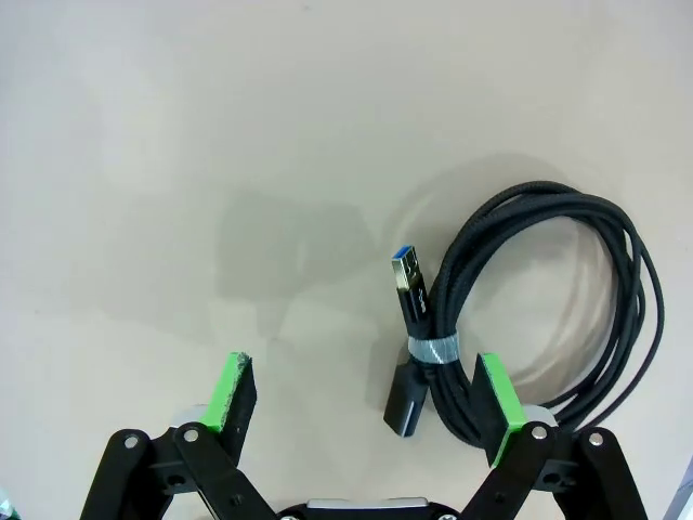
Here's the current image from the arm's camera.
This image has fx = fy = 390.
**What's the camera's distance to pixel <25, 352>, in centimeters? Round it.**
The camera is 16 centimeters from pixel <25, 352>.

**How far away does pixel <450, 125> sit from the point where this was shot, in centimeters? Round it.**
It's about 16 centimeters away.

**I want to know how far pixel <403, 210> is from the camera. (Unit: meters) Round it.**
About 0.16 meters from the camera.

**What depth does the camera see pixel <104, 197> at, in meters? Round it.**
About 0.15 meters.

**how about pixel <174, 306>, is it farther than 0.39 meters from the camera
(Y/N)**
N.

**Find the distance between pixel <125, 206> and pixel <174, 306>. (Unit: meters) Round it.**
It comes to 0.05 meters.

